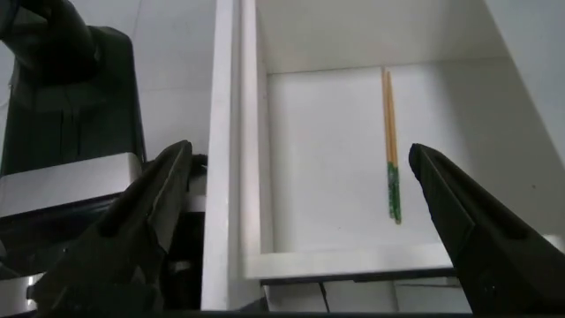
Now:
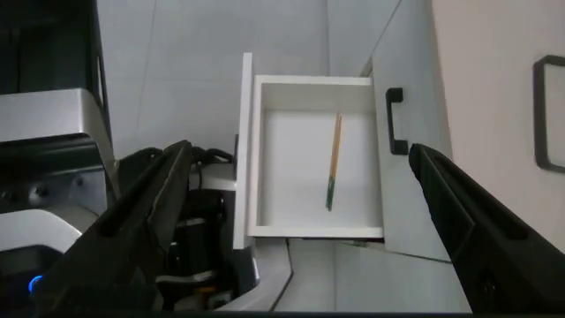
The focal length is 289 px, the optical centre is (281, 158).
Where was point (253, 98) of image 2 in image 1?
[245, 21]
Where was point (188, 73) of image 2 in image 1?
[175, 83]
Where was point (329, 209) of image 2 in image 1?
[397, 221]
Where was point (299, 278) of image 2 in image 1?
out of view
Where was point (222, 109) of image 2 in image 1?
hidden
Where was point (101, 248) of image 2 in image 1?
on the gripper
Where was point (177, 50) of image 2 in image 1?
[163, 60]
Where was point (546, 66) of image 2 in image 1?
out of view
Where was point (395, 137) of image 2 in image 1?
out of view
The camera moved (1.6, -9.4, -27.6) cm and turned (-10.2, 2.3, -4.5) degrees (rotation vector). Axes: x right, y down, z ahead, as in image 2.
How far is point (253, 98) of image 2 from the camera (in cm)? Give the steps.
Same point in image 1: (245, 21)
Lens distortion: small
Without the rotation = (245, 21) rotated by (10.2, -2.3, 4.5) degrees = (243, -53)
Shift in y = -53 - 98 = -151 px
Pixels from centre = -53 - 158 = -211 px
Depth = (focal length · move down - pixels from centre · move ahead) / shift = (289 · (-9.4) - (-211) · (-27.6)) / (-151) = (-2716.6 - 5823.6) / (-151) = -8540.2 / (-151) = 56.6 cm
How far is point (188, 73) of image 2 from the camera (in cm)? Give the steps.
Same point in image 1: (175, 83)
Lens distortion: small
Without the rotation = (175, 83) rotated by (10.2, -2.3, 4.5) degrees = (163, 14)
Shift in y = 14 - 73 = -59 px
Pixels from centre = 14 - 158 = -144 px
Depth = (focal length · move down - pixels from centre · move ahead) / shift = (289 · (-9.4) - (-144) · (-27.6)) / (-59) = (-2716.6 - 3974.4) / (-59) = -6691 / (-59) = 113.4 cm
